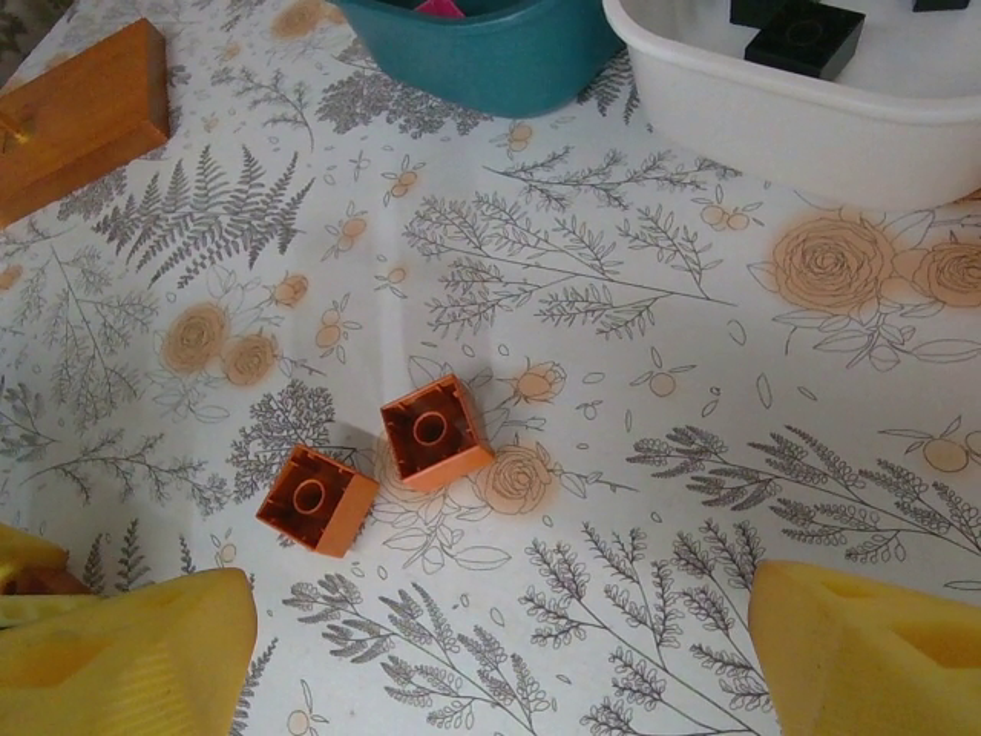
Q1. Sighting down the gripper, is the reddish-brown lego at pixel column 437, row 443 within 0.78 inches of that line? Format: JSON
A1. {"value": false}

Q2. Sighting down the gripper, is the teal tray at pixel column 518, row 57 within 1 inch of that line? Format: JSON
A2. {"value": false}

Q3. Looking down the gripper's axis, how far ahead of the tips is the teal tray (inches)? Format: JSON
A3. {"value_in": 8.5}

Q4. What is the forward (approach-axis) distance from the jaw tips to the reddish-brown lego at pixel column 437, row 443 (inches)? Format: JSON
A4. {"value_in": 4.5}

